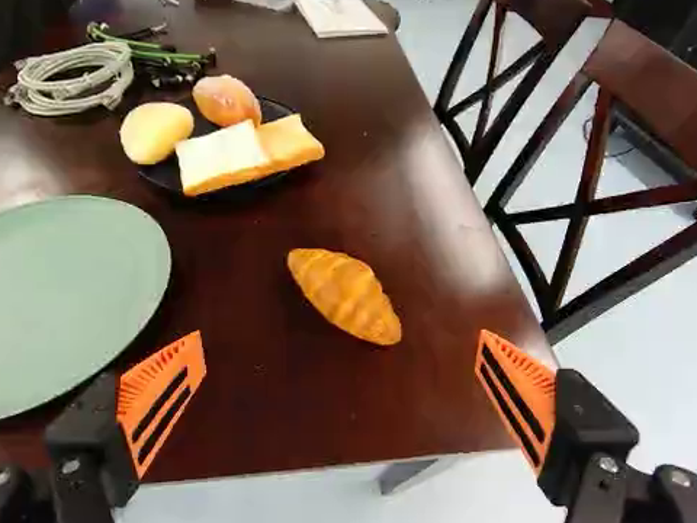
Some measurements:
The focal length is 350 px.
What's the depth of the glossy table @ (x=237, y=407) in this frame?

About 28.8 centimetres from the camera.

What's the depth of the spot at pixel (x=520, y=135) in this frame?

About 194.0 centimetres from the camera.

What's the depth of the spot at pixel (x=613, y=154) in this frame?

About 191.3 centimetres from the camera.

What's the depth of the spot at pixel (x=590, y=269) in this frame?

About 135.9 centimetres from the camera.

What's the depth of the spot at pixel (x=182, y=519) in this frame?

About 76.3 centimetres from the camera.

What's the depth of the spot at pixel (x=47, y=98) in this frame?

About 51.6 centimetres from the camera.

